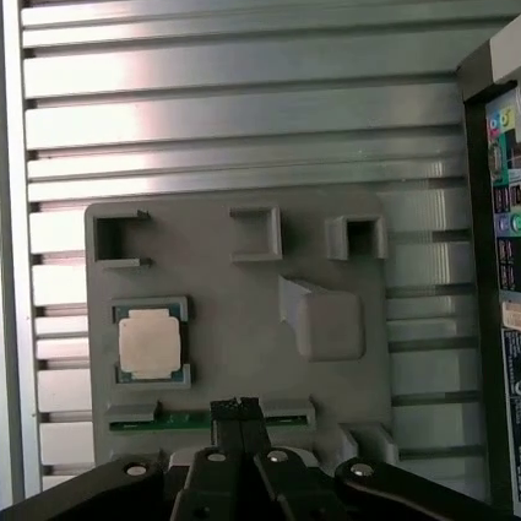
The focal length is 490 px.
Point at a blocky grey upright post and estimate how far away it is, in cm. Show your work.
Location: (321, 320)
Endpoints: (321, 287), (321, 361)
Apparent size = 361 − 287 = 74 px
Physical size ≈ 3.3 cm
Distance from the camera = focal length × physical size / apparent size = 490 × 3.3 / 74 = 21.9 cm
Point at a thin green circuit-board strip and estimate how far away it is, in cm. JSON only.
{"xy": [159, 421], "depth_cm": 33.7}
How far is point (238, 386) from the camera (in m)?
0.354
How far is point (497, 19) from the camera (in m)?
0.362
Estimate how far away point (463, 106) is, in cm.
34.4
